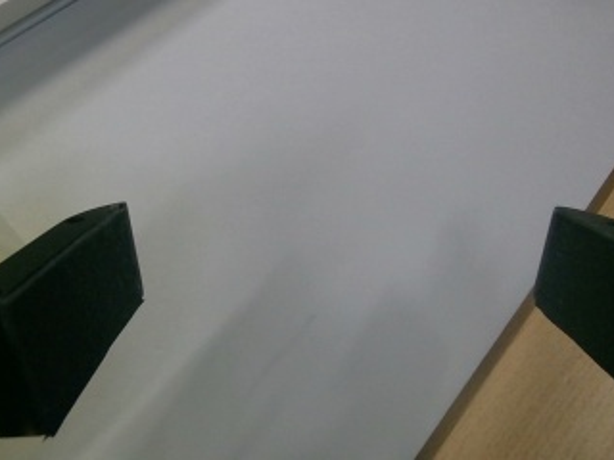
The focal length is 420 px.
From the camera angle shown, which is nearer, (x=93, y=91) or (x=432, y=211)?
(x=432, y=211)

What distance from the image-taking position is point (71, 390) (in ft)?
0.233

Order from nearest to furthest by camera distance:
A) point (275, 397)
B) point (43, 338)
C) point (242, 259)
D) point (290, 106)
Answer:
1. point (43, 338)
2. point (275, 397)
3. point (242, 259)
4. point (290, 106)

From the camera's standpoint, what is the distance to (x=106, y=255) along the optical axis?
82 mm

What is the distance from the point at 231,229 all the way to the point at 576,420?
0.398 ft

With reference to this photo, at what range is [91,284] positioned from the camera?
7.7 centimetres

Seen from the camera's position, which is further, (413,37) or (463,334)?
(413,37)

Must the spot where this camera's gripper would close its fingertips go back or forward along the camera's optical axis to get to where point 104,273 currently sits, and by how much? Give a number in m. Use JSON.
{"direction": "back", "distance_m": 0.030}

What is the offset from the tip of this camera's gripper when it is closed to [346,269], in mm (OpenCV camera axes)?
(2, 11, 23)

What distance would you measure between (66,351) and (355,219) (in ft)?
0.315

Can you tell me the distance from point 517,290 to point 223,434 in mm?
96

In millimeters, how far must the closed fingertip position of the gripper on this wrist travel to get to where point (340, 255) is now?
26

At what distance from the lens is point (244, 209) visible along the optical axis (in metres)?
0.148

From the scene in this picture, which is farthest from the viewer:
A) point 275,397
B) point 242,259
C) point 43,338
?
point 242,259

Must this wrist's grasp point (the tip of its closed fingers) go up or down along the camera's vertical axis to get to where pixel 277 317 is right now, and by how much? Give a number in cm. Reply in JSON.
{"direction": "down", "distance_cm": 2.5}

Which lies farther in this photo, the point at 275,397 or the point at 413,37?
the point at 413,37

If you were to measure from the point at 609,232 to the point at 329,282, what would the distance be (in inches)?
3.00

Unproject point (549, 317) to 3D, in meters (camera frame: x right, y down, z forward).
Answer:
(0.055, 0.020, 0.093)

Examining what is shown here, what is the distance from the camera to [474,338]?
121 mm

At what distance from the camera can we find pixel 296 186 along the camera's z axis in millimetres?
151

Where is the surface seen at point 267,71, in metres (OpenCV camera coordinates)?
(-0.017, -0.069, 0.180)

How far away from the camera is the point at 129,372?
0.123 m

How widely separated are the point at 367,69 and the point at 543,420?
0.143 metres

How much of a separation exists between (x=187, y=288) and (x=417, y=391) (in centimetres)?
7.7

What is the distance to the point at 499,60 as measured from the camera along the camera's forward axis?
0.572ft

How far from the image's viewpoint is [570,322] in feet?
0.282

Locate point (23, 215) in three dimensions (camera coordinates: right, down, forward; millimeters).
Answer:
(-105, -5, 154)
